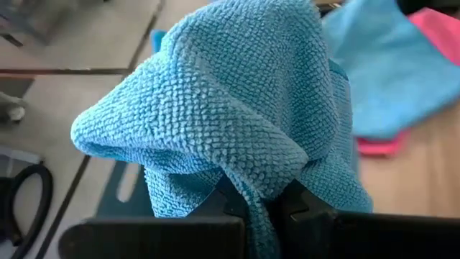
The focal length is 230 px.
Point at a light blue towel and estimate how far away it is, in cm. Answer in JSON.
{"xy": [223, 108], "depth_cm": 7.9}
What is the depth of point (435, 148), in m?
0.293
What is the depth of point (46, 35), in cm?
277.7
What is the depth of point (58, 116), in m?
2.036
